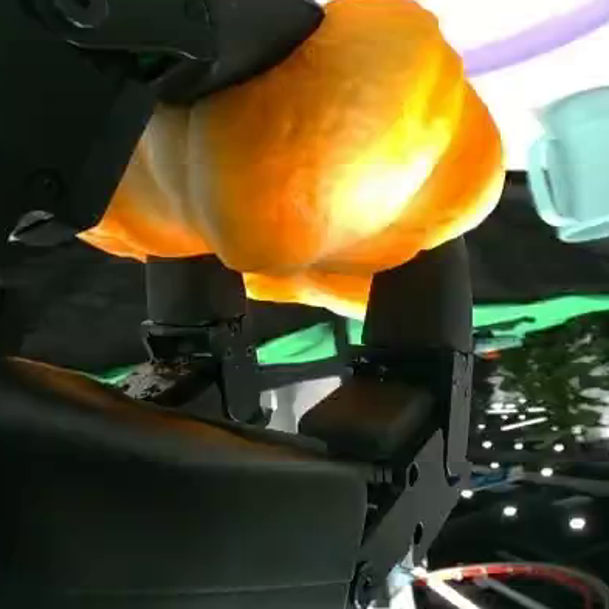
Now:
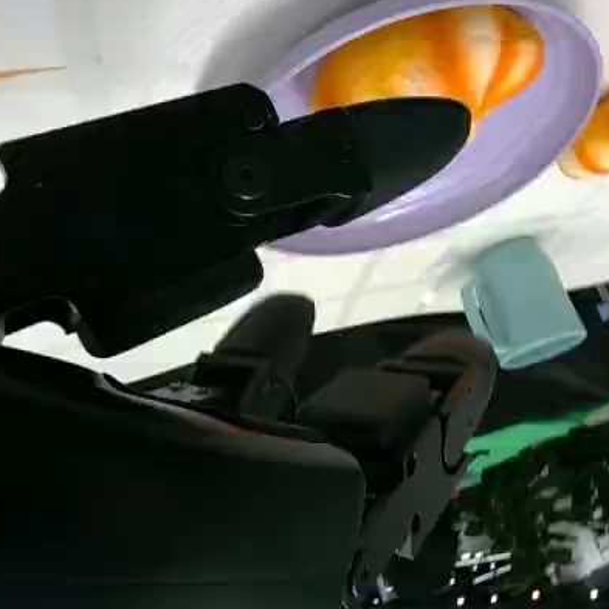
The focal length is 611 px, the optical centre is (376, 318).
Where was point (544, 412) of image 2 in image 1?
[597, 288]
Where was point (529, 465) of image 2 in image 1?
[572, 333]
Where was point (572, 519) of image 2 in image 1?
[607, 387]
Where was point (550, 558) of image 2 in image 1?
[579, 420]
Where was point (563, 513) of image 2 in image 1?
[599, 379]
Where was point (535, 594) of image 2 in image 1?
[558, 447]
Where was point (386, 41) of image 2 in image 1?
out of view
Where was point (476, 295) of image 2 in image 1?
[544, 153]
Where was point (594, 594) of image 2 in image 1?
out of view
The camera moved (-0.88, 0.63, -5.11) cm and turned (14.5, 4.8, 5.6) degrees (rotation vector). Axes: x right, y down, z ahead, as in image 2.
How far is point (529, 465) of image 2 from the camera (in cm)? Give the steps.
Same point in image 1: (572, 333)
Lens distortion: small
Corrected for the turn = (572, 333) rotated by (-14.5, -4.8, -5.6) degrees = (531, 472)
Shift in y = 472 - 465 = 7 px, too small to triangulate
Depth by eye ≈ 391.0 cm
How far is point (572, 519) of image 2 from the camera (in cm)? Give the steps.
Same point in image 1: (607, 387)
Lens distortion: small
Corrected for the turn = (607, 387) rotated by (-14.5, -4.8, -5.6) degrees = (575, 525)
Shift in y = 525 - 519 = 6 px, too small to triangulate
Depth by eye ≈ 377.9 cm
